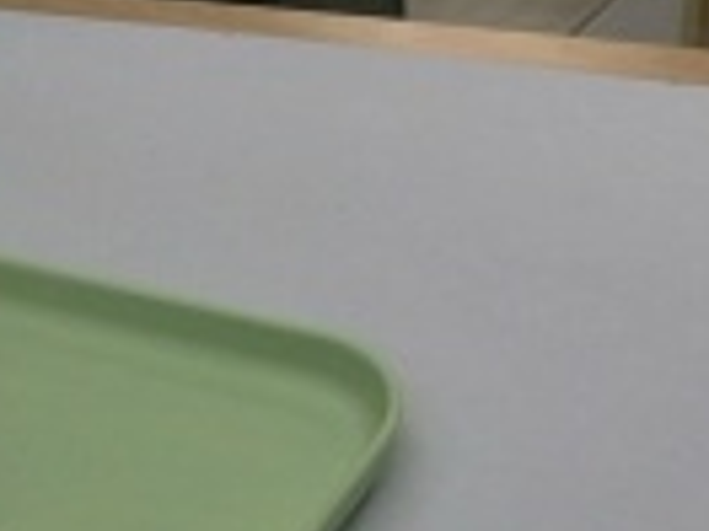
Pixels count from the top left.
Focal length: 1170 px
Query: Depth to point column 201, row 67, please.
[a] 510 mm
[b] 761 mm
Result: [a]
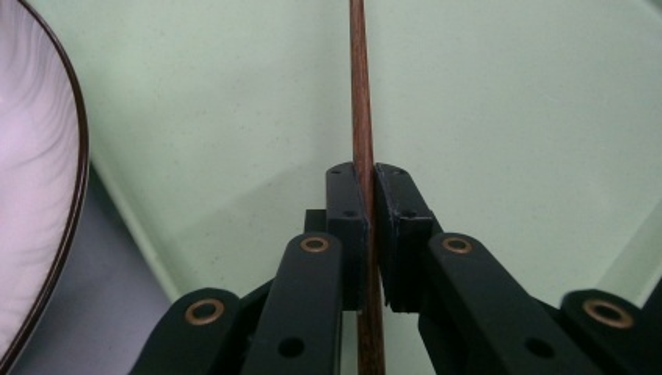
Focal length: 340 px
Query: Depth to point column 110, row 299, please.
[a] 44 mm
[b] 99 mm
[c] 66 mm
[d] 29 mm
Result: [b]
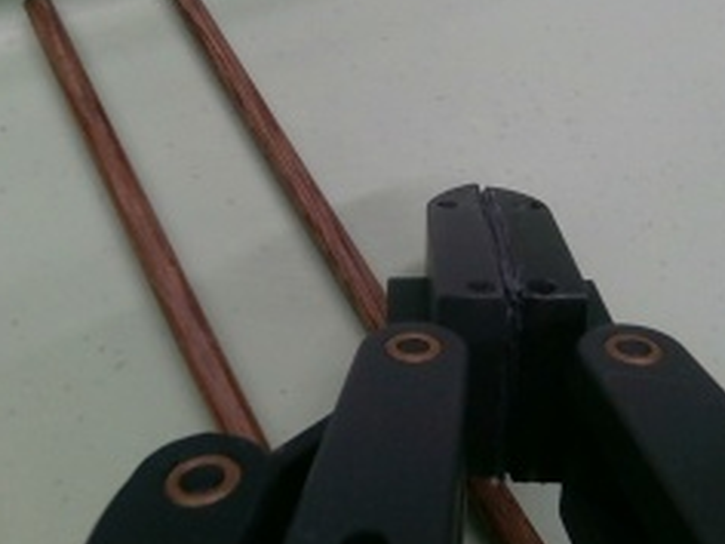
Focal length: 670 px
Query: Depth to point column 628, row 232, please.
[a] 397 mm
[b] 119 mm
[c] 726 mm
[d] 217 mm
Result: [b]
